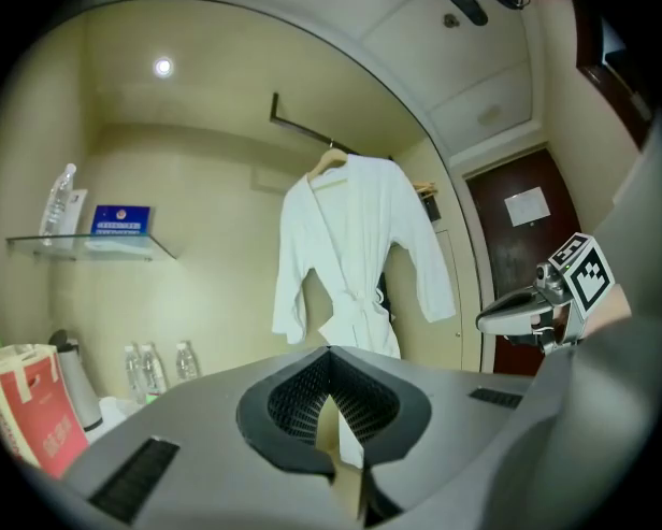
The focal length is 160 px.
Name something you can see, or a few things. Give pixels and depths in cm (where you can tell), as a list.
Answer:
- thin dark rail (300,128): 50.2 cm
- wooden hanger (331,159)

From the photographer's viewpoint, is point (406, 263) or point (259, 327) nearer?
point (259, 327)

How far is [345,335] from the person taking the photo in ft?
1.547

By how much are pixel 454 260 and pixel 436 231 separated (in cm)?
18.0

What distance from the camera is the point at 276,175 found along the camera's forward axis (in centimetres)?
71.4

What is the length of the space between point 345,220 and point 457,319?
0.737m

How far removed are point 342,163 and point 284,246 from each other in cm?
40.6

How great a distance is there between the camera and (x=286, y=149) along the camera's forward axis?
0.777 m

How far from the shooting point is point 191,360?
0.378 metres

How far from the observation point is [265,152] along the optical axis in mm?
698

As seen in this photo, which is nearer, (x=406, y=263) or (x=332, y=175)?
(x=332, y=175)

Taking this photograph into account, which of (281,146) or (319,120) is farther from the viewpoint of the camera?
(281,146)

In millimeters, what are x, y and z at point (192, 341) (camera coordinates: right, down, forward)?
(-446, 248, 401)

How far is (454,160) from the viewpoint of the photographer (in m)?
1.082

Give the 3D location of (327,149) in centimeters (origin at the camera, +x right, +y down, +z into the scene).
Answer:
(-2.2, -67.5, 83.1)

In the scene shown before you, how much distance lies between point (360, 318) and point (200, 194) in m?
0.727

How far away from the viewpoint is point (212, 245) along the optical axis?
1.636 ft

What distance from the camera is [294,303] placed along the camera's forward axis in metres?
0.624
